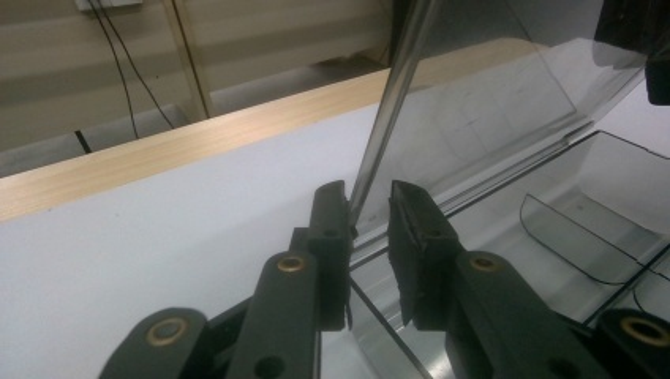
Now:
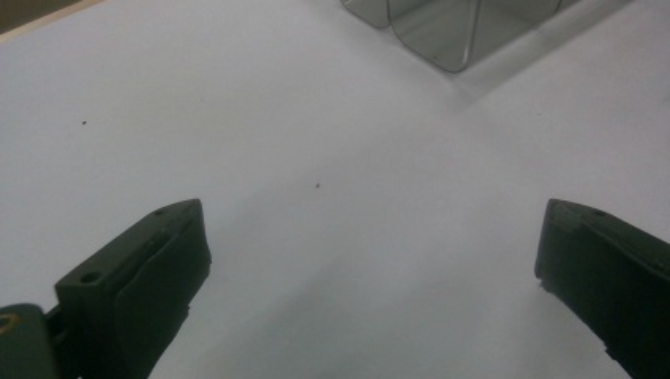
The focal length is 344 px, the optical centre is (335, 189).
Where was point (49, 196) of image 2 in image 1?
out of view
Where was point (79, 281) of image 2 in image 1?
on the gripper
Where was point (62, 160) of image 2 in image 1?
out of view
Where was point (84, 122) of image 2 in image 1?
out of view
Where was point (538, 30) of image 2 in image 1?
out of view
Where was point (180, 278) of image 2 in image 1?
on the gripper
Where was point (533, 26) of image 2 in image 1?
out of view
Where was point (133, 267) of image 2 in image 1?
on the gripper
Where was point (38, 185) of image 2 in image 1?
out of view
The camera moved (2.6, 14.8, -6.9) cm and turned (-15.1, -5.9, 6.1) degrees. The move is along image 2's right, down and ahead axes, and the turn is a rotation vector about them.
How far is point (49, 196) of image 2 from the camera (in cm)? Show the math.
Match in image 1: out of view, so can't triangulate
Estimated depth ≈ 18.1 cm
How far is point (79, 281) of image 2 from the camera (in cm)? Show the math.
Match in image 1: it moves with the camera, so can't triangulate
Estimated depth ≈ 5.8 cm
